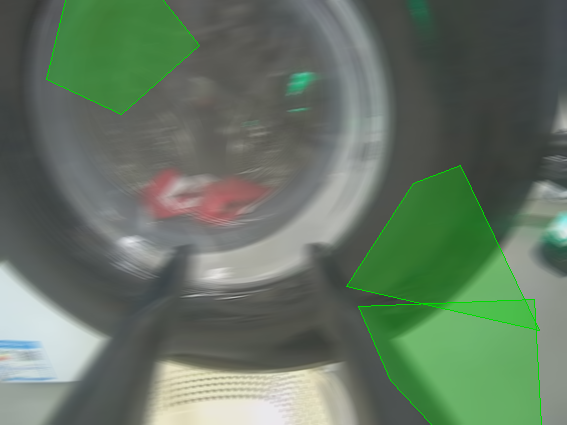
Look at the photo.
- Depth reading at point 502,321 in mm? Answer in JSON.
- {"value_mm": 923}
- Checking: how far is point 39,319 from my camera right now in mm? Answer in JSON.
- {"value_mm": 356}
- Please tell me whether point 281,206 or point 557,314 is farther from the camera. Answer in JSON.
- {"value": "point 557,314"}
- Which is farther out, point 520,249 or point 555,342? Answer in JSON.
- {"value": "point 520,249"}
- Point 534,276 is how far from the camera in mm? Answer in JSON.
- {"value_mm": 1207}
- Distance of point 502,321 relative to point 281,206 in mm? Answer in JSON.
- {"value_mm": 931}
